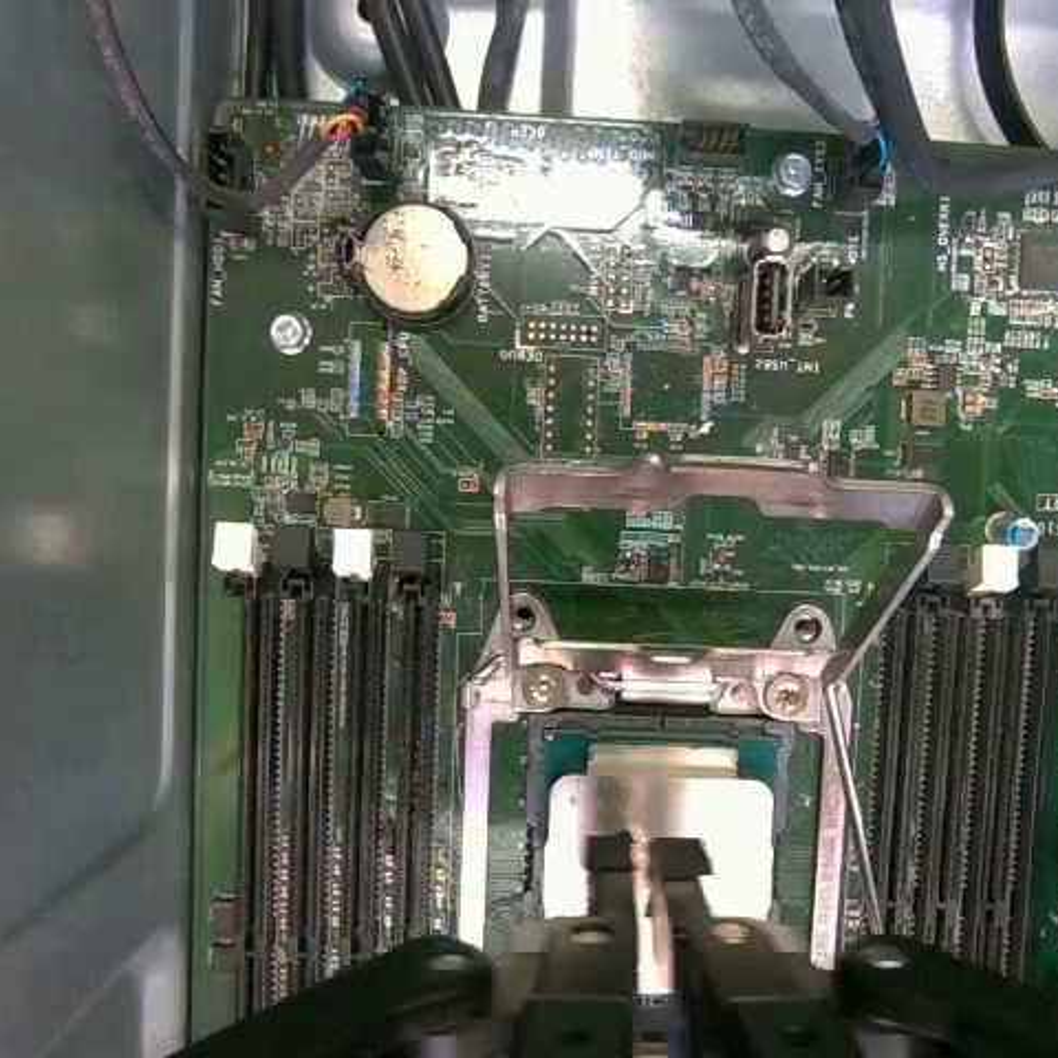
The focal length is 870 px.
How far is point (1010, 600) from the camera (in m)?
0.171
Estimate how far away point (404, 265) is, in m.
0.161
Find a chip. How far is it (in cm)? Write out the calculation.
Position in the image: (1045, 252)
Edge pixels: (1045, 292), (1049, 233)
Span in the image = √((1049 - 1045)² + (292 - 233)²) = 59 px
True span ≈ 1.2 cm
Depth = focal length · true span / span in the image = 870 · 1.2 / 59 = 17.7 cm
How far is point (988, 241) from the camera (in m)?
0.172
